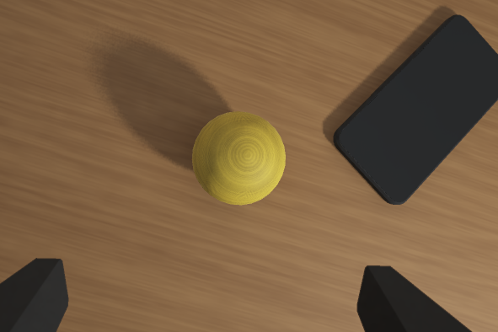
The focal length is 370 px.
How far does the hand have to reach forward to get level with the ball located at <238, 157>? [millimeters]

103 millimeters

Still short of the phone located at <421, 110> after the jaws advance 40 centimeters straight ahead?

no

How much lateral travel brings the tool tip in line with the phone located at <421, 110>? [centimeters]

14.7 centimeters right

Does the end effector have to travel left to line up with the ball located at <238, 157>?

no

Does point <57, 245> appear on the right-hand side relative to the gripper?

no

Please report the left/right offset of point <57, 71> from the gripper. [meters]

0.106 meters left

